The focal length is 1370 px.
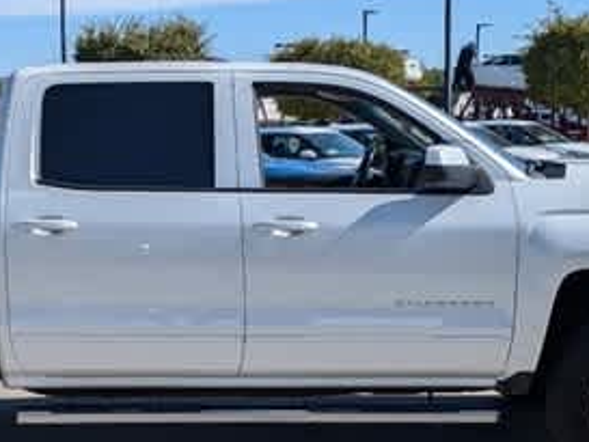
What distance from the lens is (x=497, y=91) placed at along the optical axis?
5125cm

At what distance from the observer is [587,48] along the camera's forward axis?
127 ft

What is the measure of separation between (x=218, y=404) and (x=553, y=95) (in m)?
34.7

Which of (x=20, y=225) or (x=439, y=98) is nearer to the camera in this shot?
(x=20, y=225)

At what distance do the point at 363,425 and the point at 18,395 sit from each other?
226 centimetres

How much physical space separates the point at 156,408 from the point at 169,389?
7.0 inches

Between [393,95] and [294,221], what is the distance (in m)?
0.79

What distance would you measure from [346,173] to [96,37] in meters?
38.1

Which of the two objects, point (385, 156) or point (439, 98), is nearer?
point (385, 156)

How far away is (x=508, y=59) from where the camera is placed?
62633 millimetres

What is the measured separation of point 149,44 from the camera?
142 feet

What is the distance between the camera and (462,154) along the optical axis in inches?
244

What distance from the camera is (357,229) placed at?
244 inches

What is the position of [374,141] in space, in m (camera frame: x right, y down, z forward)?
(0.39, -0.39, 6.88)

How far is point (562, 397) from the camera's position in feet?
20.7

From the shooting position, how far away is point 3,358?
6.16 meters

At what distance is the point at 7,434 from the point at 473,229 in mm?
2921

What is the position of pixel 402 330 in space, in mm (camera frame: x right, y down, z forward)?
(485, 498, 6247)

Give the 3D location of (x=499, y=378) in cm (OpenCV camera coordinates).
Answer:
(93, 72, 635)

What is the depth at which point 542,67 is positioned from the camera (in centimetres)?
3981
